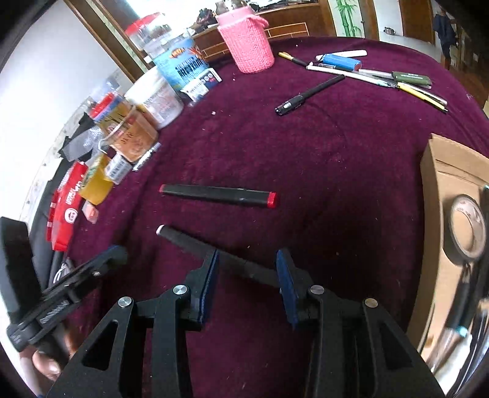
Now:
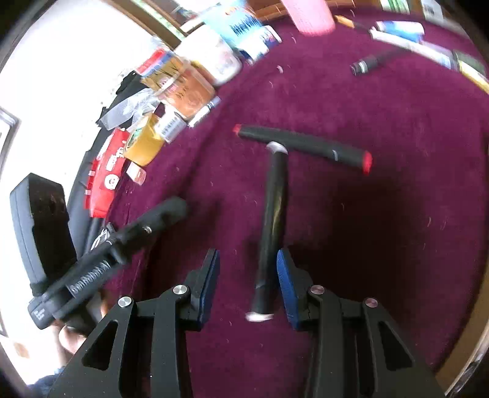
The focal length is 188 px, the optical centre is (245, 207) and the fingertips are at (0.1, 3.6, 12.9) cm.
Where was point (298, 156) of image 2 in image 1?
[213, 203]
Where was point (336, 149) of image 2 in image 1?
[243, 195]
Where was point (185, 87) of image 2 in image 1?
[130, 133]
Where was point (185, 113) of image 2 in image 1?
[130, 157]
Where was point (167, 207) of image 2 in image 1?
[110, 255]
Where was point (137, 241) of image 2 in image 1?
[88, 283]
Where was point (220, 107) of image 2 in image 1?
[159, 153]
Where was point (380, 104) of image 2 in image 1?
[297, 143]
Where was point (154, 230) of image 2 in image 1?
[101, 275]
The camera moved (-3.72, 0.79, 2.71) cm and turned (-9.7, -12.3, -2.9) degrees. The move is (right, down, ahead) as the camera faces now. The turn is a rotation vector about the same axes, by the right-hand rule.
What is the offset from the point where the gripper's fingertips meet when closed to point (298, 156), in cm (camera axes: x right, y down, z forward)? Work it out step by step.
Match in image 1: (213, 203)
Lens distortion: small
Without the rotation = (213, 203) rotated by (9.7, 12.3, 2.9) degrees = (255, 170)
Shift in x = 255 - 298 = -43 px
Pixels from centre = 255 - 245 = 10 px
Depth = (focal length · move right - pixels from centre · move ahead) / shift = (188 · (-3.72) - 10 · 2.71) / (-43) = (-699.36 - 27.1) / (-43) = -726.46 / (-43) = 16.9 cm
Right of the camera ≈ 5.0 cm
Down from the camera ≈ -4.8 cm
Offset = (right, down, depth) - fingertips = (5.0, -4.8, 16.9) - (0.1, 3.6, 12.9) = (4.9, -8.4, 4.0) cm
Is that point where the fingertips would close? no
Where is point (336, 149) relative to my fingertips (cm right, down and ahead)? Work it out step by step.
Match in image 1: (243, 195)
Lens distortion: too large to triangulate
Depth ≈ 13.1 cm
Right of the camera ≈ 7.1 cm
Down from the camera ≈ -4.5 cm
Offset = (right, down, depth) - fingertips = (7.1, -4.5, 13.1) - (0.1, 3.6, 12.9) = (7.0, -8.1, 0.2) cm
Is that point where the fingertips would close? no
